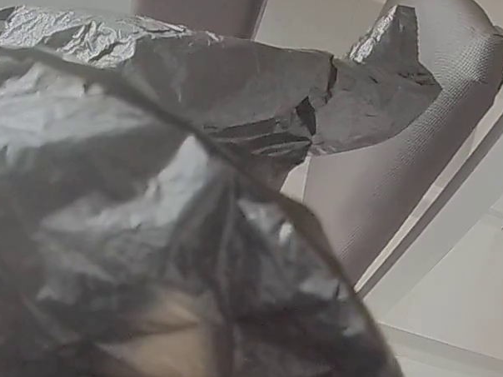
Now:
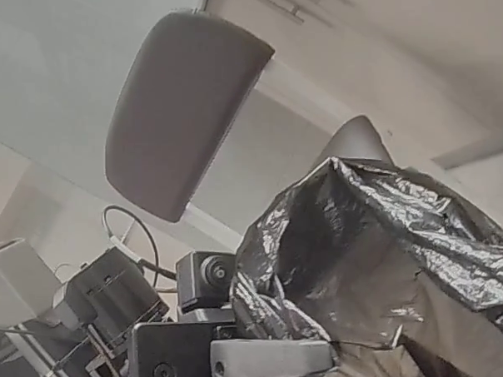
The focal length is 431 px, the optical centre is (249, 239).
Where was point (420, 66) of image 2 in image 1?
out of view
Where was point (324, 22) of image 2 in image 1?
out of view
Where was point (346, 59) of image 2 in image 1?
out of view
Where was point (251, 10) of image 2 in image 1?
out of view
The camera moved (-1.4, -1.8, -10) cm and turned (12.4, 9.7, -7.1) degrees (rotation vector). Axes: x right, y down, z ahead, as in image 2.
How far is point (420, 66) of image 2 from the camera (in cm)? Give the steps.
Match in image 1: out of view, so can't triangulate
Estimated depth ≈ 76.9 cm
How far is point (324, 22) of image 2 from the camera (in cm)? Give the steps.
Match in image 1: out of view, so can't triangulate
Estimated depth ≈ 78.5 cm
